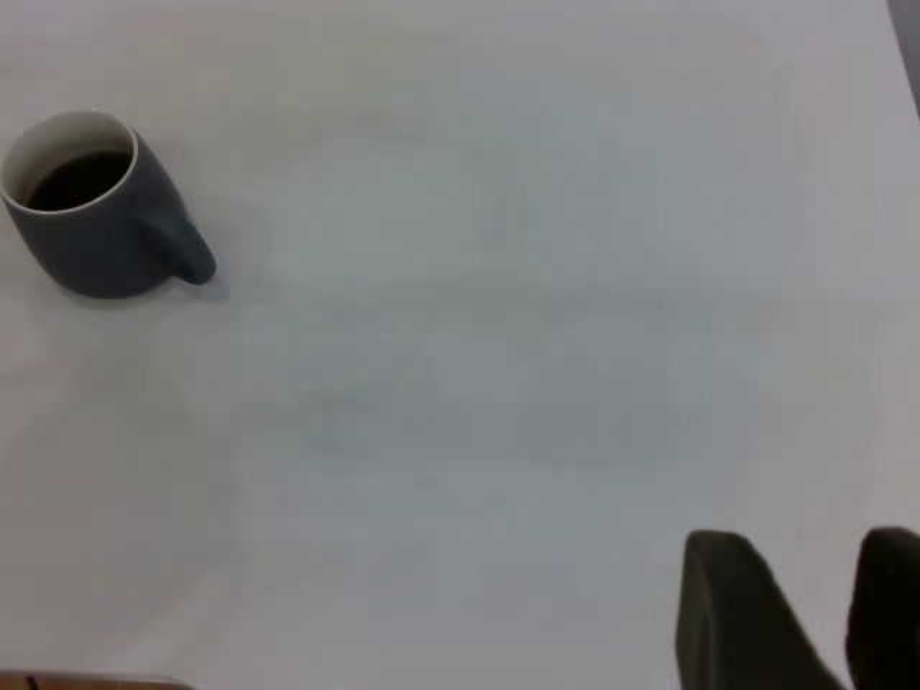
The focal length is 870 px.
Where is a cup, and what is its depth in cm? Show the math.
Position in the image: (94, 230)
Edges: (31, 251), (168, 177)
Size in pixels = sqrt((168 - 31)^2 + (251 - 177)^2) = 156 px
True size: about 9.2 cm
Depth = focal length * true size / size in pixels = 870 * 9.2 / 156 = 51.3 cm
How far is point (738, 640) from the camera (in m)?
0.09
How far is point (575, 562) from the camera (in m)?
0.48
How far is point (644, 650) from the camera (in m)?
0.46
